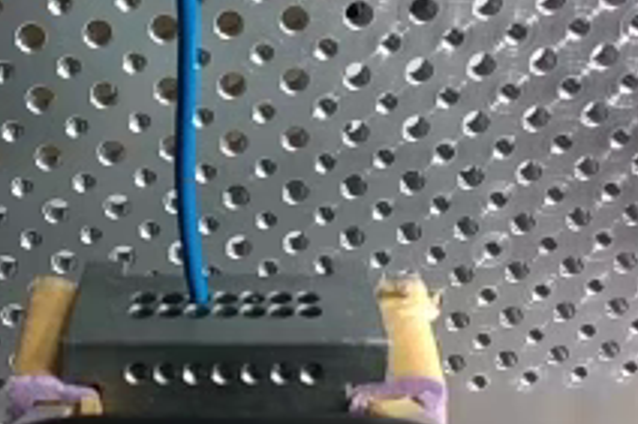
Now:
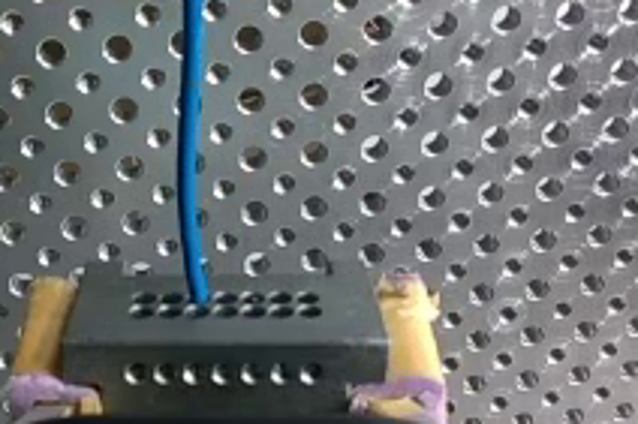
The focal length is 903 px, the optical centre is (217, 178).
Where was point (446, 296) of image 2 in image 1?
[430, 232]
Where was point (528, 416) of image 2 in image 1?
[512, 353]
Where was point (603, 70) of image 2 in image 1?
out of view
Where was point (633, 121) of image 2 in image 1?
[623, 48]
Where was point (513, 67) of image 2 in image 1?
out of view
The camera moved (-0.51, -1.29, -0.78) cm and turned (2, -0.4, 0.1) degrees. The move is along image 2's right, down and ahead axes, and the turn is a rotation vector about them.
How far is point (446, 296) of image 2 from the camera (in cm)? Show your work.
Same point in image 1: (430, 232)
Lens distortion: small
Corrected for the turn = (430, 232) rotated by (-2, 0.4, -0.1) degrees = (437, 263)
Disparity in y = 263 - 296 = -33 px
Pixels from centre = 263 - 178 = 85 px
Depth = (focal length · move down - pixels from centre · move ahead) / disparity = (903 · (-1.29) - 85 · (-0.78)) / (-33) = (-1164.87 - (-66.3)) / (-33) = -1098.57 / (-33) = 33.3 cm
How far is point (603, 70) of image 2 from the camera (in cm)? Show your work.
Same point in image 1: out of view, so can't triangulate
Depth by eye ≈ 28.9 cm
